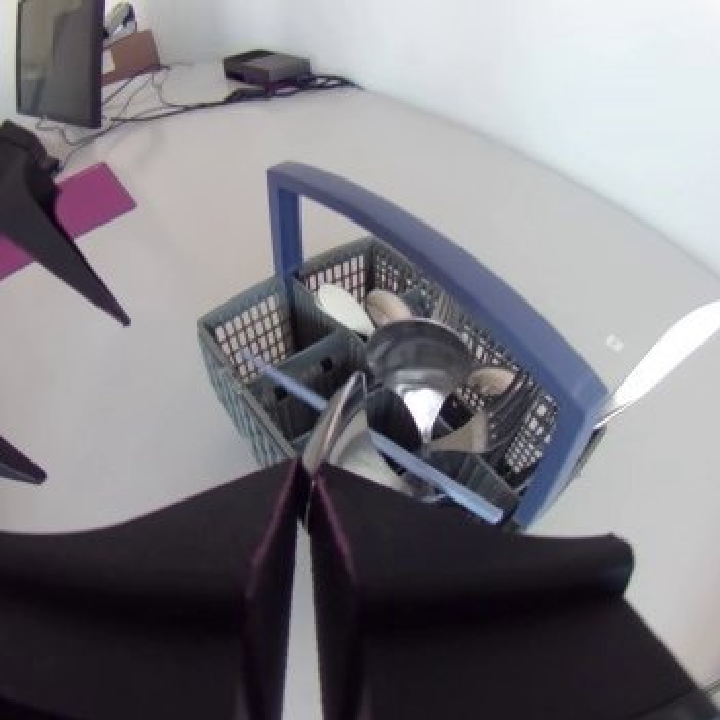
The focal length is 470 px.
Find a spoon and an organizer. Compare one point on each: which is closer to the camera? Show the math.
Spoon: at (417, 351), depth ≈ 18.1 cm
Organizer: at (271, 325), depth ≈ 34.1 cm
Compare the depths: 18.1 < 34.1
Closer: spoon
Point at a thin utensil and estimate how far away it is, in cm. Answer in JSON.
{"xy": [700, 325], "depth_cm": 16.9}
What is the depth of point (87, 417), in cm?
40.1
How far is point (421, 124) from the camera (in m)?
0.766
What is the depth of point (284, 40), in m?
1.030
